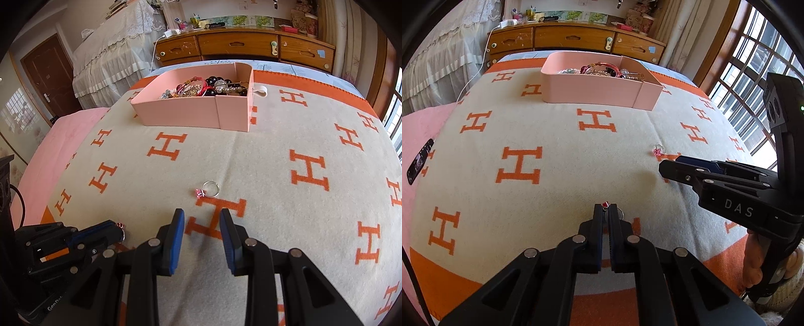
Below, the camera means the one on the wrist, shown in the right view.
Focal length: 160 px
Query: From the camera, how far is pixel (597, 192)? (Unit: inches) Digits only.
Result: 5.5
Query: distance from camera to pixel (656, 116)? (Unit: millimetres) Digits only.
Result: 226
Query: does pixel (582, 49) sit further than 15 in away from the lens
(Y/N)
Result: Y.
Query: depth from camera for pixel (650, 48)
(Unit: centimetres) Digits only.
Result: 72.6
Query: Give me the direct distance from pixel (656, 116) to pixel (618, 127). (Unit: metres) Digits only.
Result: 0.081
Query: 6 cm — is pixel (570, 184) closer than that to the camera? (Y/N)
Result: N.
